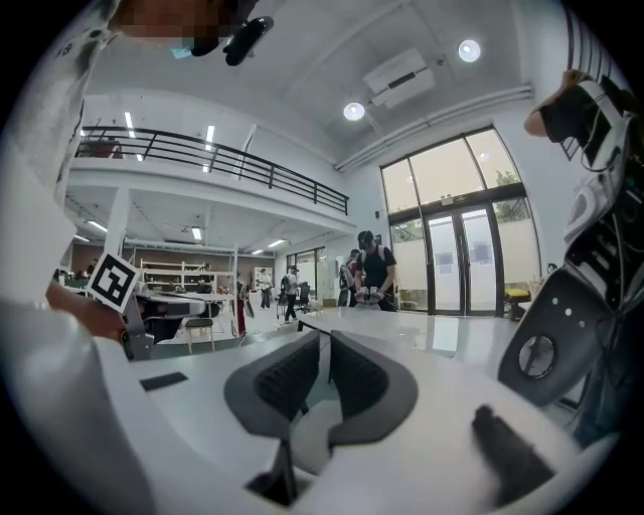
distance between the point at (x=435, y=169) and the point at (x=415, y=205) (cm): 119
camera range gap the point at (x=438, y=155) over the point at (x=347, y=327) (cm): 217
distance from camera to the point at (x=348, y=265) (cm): 314
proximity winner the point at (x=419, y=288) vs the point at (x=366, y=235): point at (x=366, y=235)
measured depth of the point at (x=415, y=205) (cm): 365
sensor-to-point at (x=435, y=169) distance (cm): 323
